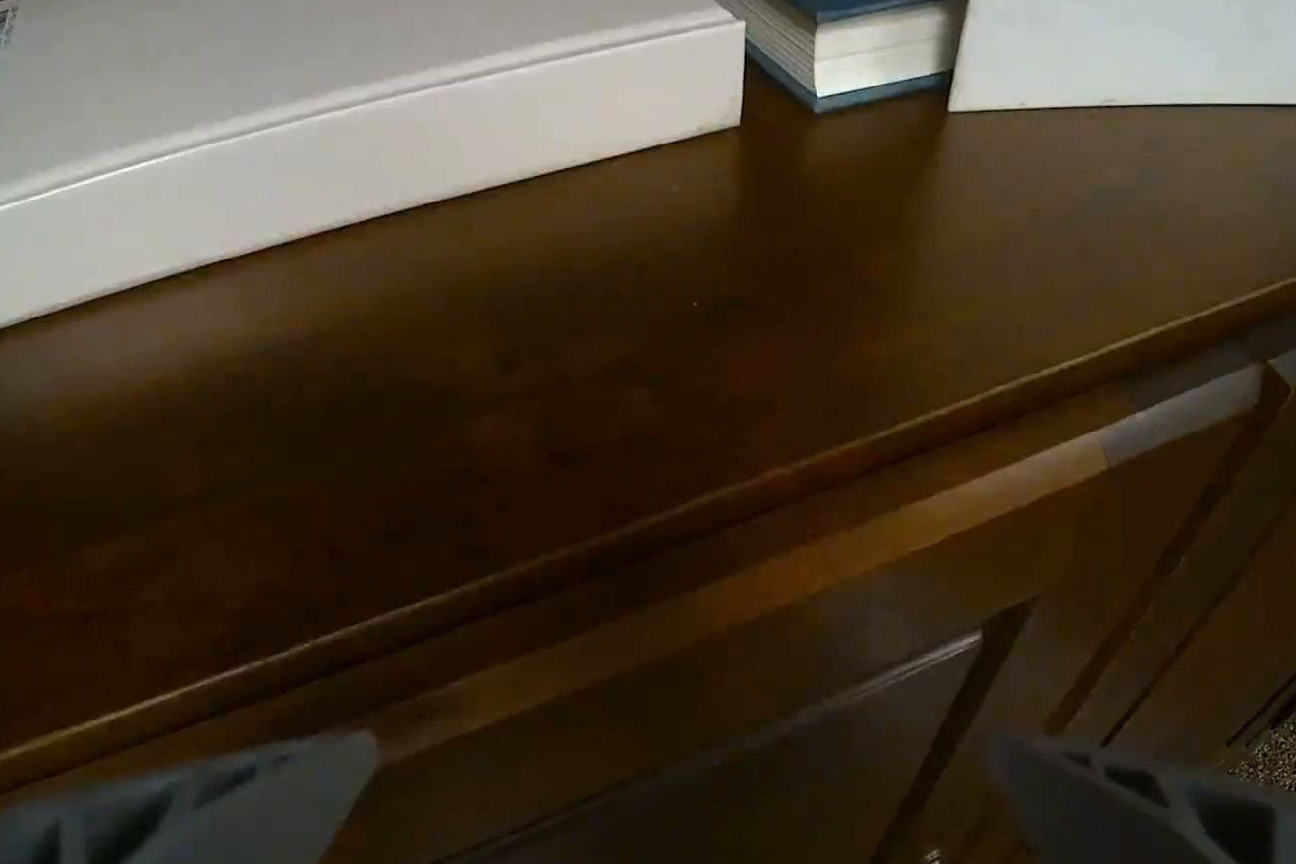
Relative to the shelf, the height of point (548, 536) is 0 centimeters.
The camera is 15 centimeters above the shelf.
